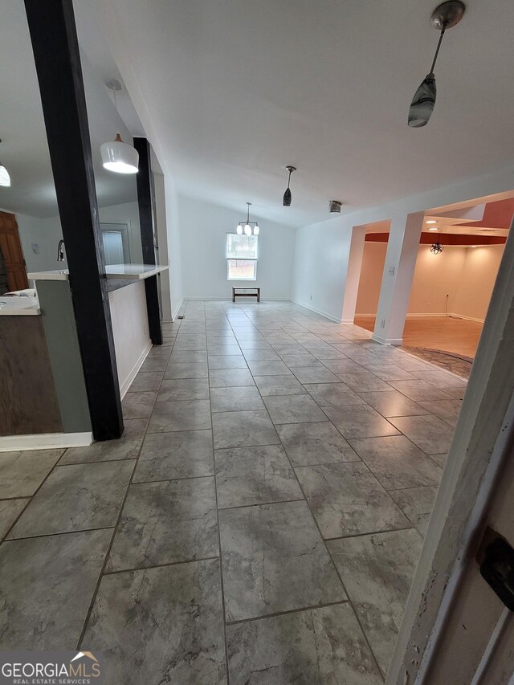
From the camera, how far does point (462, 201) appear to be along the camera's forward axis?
3.17 m

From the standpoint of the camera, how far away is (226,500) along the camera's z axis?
4.91 feet

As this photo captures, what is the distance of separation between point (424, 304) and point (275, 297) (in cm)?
430

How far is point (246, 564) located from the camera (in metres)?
1.18

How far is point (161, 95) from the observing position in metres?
2.69

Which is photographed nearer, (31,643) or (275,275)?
(31,643)

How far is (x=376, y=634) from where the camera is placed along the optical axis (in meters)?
0.98

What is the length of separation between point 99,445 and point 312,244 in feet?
21.8

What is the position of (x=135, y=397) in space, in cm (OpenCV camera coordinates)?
(-112, 51, 254)

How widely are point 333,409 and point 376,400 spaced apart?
525 mm

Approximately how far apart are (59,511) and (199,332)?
3.57 meters

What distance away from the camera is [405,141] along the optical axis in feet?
8.21

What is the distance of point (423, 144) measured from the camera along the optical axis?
2494 millimetres

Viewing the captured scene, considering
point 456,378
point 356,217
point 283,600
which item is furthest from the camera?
point 356,217

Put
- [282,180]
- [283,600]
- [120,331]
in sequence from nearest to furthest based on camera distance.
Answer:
1. [283,600]
2. [120,331]
3. [282,180]

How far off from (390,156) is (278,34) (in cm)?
169

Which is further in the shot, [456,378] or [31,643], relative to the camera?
[456,378]

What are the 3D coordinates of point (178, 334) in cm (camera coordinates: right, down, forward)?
(-131, -13, 462)

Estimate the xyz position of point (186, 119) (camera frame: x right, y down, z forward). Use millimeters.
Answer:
(-778, -2472, 3061)

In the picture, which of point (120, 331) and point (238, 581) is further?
point (120, 331)

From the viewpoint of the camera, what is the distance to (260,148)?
334 cm

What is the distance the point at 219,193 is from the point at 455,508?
22.9 feet

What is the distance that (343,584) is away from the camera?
113 cm
